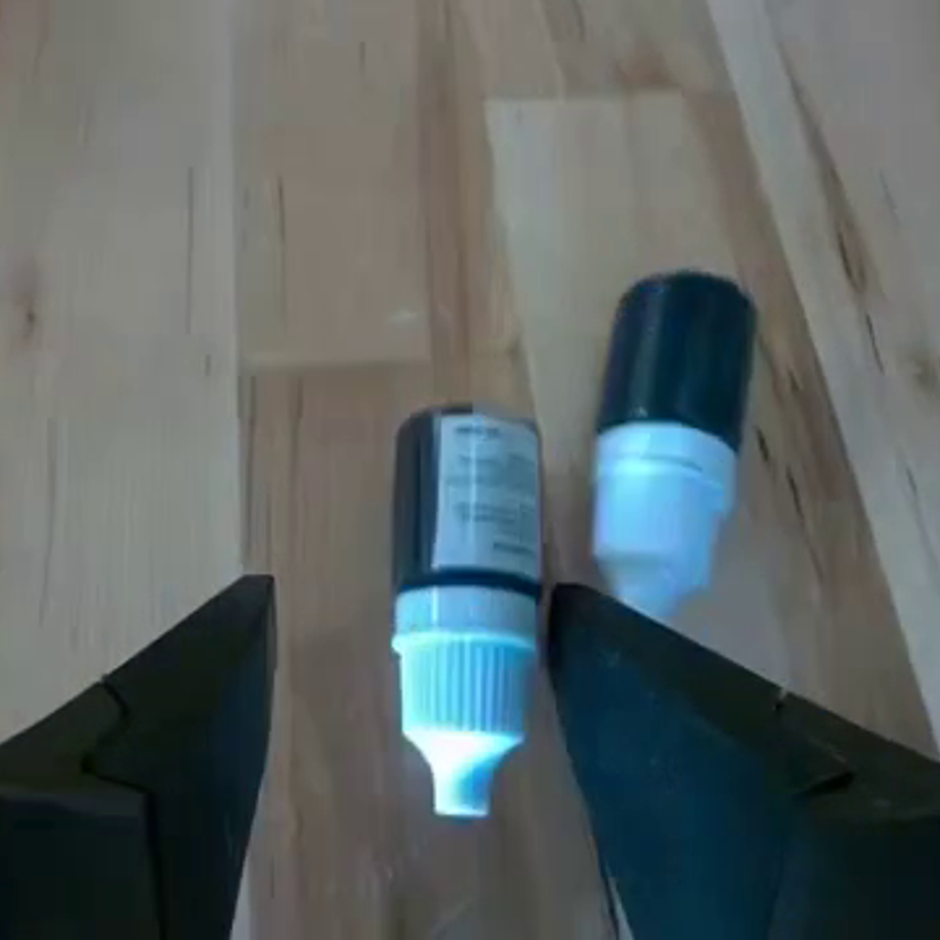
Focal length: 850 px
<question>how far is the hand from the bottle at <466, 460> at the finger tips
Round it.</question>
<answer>The fingertips are 0.02 meters from the bottle at <466, 460>.</answer>
